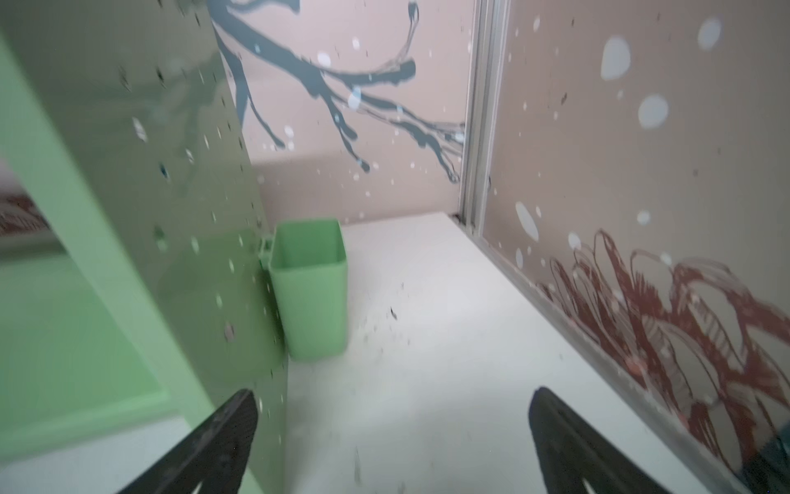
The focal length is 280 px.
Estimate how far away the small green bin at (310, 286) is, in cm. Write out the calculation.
True size ≈ 5.6 cm
Edges: (274, 293), (347, 286)
Size in the image = √((347 - 274)² + (293 - 286)²) = 73 px
Depth = focal length · true size / size in the image = 280 · 5.6 / 73 = 21.5 cm
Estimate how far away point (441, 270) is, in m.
0.385
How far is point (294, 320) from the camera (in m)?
0.229
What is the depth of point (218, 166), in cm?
16.7
